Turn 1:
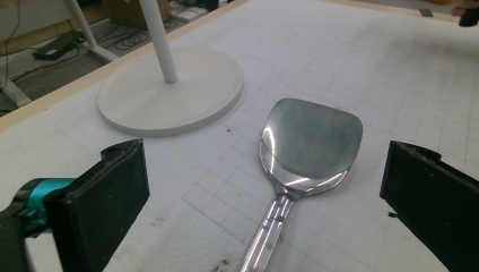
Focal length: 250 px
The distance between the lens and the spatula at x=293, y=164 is 246 millimetres.
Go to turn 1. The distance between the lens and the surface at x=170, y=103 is 320 millimetres.
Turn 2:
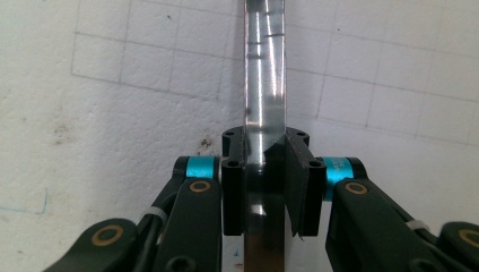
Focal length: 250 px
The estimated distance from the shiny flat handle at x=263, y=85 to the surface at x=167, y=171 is 64 millimetres.
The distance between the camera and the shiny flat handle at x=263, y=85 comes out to 91 millimetres.
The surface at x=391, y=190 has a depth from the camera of 118 millimetres.
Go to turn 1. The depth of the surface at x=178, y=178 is 250 millimetres.
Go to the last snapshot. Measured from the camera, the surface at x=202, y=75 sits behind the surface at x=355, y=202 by 53 millimetres.
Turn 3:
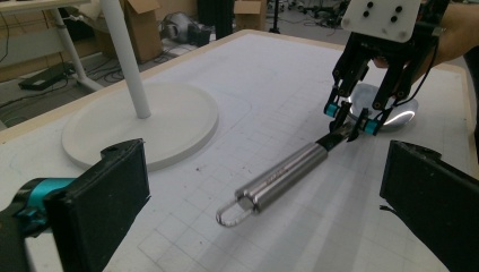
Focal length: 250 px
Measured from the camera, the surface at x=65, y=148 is 295 millimetres away.
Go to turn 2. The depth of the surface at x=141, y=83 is 116 millimetres.
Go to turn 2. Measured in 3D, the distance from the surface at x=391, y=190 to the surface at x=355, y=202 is 71 millimetres.
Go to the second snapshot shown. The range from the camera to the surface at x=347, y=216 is 61 millimetres.
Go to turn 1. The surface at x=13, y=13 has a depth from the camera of 1393 millimetres.
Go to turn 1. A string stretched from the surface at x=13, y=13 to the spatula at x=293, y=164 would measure 1906 millimetres.
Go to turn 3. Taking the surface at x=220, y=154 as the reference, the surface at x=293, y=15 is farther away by 3278 millimetres.
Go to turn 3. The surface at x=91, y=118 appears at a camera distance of 345 millimetres.
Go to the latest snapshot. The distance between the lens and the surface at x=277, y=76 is 474 millimetres.
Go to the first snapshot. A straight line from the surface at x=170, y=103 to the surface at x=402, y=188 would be 284 millimetres long.
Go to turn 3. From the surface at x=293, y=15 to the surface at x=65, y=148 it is 3862 millimetres.
